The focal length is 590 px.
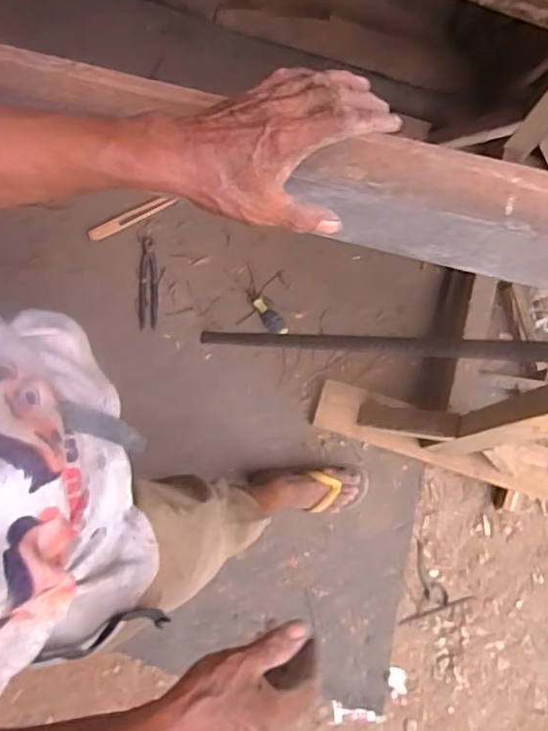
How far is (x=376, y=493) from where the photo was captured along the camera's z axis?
1.34m

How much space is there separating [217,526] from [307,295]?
0.72 meters

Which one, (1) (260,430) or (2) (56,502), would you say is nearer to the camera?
(2) (56,502)

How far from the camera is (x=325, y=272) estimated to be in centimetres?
136.0

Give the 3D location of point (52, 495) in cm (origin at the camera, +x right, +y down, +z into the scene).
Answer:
(-15.4, 8.9, 40.9)

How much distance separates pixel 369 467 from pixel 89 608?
2.885 feet

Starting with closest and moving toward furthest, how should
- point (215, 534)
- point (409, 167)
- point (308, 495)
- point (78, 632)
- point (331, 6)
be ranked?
point (409, 167) < point (78, 632) < point (215, 534) < point (308, 495) < point (331, 6)

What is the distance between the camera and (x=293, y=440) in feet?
4.36

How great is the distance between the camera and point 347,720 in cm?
127.5

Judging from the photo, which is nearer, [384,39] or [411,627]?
[411,627]

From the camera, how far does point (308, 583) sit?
129.4 centimetres

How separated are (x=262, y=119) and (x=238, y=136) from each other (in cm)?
2.1

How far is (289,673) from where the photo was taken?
20.47 inches

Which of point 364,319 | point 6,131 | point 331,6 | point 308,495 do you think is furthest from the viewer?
point 331,6

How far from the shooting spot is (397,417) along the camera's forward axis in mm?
1249

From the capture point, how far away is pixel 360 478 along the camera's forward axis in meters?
1.25

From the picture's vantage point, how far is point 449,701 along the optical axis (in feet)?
4.27

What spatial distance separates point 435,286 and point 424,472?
0.43 m

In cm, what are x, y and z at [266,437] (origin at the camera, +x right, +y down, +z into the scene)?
(-1.8, 15.9, 133.3)

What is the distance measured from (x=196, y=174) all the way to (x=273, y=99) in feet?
0.26

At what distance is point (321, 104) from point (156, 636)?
3.787 feet

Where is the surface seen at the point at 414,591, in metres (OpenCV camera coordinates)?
(0.308, 0.492, 1.329)

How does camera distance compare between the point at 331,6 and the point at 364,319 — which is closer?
the point at 364,319
